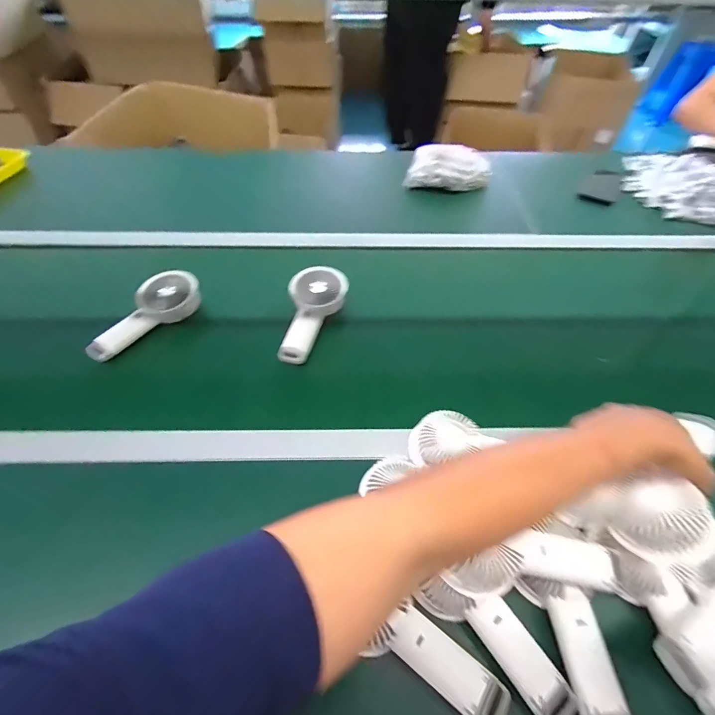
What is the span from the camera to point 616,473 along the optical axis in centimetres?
29.2

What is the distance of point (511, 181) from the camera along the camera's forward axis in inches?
35.51

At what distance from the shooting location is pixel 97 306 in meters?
1.067

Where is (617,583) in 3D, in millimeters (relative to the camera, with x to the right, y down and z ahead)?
(243, 211, 353)

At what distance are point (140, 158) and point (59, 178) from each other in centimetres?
21.4

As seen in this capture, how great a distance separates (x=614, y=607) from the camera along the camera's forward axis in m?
0.401

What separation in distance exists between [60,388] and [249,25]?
6.320ft

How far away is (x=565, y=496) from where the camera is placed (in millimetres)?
276

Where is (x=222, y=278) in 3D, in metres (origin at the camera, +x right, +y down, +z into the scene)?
(-0.253, -0.147, 0.706)

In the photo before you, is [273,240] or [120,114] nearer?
[273,240]

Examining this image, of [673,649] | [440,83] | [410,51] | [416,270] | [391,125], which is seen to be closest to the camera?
[673,649]

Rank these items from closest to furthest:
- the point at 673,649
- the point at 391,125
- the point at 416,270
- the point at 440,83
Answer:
the point at 673,649 → the point at 416,270 → the point at 440,83 → the point at 391,125

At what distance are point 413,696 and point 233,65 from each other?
8.628 ft

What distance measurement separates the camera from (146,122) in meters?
1.144

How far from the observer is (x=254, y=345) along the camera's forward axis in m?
0.771

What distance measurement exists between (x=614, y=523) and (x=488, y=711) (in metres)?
0.214

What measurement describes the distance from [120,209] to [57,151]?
0.865 ft

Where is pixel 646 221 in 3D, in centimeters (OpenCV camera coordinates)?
(63.0, -29.6, 82.5)

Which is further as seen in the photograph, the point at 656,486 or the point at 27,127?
the point at 27,127

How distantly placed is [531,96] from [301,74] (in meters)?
1.354

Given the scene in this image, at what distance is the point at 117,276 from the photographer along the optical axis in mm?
947

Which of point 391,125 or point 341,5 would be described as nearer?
point 341,5

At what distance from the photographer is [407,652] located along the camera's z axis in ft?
1.125
